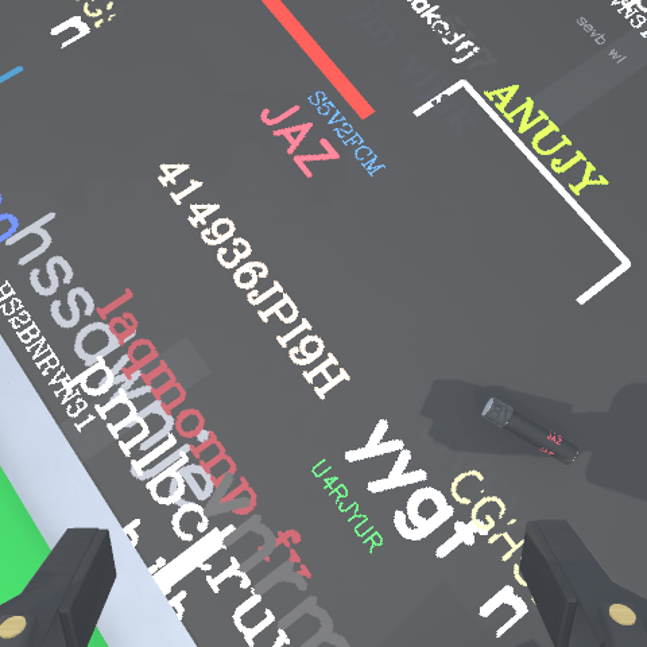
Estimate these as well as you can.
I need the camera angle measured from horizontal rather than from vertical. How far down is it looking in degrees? approx. 76°
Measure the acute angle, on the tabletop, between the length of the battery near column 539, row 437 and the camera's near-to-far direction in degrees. approx. 64°
